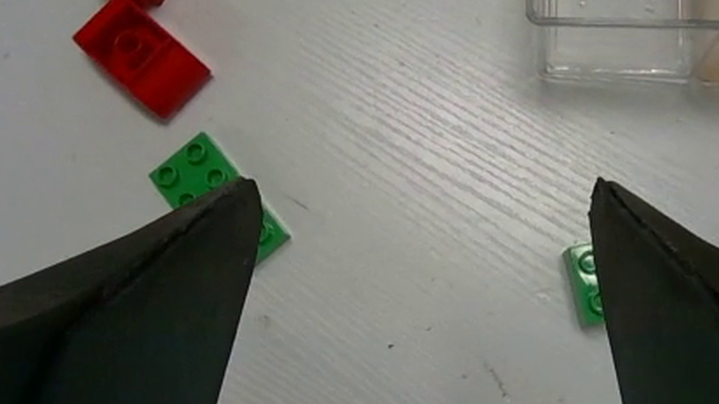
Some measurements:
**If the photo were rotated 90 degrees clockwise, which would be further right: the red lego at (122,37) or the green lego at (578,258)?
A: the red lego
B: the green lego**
A: the red lego

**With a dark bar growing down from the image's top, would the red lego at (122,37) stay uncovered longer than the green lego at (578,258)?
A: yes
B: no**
B: no

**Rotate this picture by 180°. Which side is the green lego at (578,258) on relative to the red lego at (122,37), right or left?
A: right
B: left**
B: left

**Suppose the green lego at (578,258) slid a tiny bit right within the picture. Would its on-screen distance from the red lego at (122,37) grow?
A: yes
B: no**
A: yes

